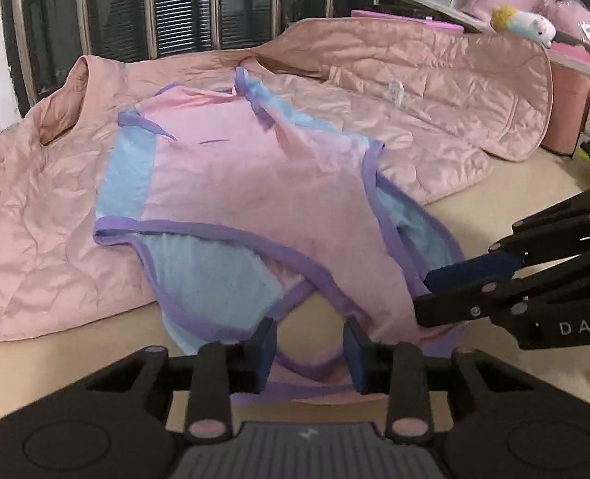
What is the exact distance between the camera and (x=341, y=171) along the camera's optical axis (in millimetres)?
279

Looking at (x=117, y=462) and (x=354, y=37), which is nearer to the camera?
(x=117, y=462)

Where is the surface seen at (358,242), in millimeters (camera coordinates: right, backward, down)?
(40, -217, 2)

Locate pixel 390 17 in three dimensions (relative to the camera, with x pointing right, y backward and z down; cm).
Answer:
(18.6, -58.3, -45.0)

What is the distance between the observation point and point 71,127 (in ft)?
1.482

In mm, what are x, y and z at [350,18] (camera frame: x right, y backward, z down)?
(92, -510, -382)

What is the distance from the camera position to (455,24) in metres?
0.542

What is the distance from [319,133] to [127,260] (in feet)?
0.717

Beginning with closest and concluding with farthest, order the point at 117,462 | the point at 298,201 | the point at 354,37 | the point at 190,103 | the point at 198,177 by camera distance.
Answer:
the point at 117,462 → the point at 298,201 → the point at 198,177 → the point at 190,103 → the point at 354,37

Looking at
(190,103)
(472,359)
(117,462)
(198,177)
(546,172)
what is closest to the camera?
(117,462)

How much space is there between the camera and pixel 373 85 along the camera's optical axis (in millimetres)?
490

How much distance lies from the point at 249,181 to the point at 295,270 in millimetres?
111

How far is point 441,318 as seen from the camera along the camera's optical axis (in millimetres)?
152

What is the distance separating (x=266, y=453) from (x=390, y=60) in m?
0.642

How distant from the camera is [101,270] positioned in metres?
0.207

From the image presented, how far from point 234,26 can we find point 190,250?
63.5 cm

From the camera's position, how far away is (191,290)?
0.194 metres

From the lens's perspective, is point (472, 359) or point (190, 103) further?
point (190, 103)

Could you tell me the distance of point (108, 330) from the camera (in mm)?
180

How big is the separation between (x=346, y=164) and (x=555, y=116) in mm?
361

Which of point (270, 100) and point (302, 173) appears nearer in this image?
point (302, 173)

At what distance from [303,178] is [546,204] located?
0.251 metres

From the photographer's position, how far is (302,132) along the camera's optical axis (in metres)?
0.340
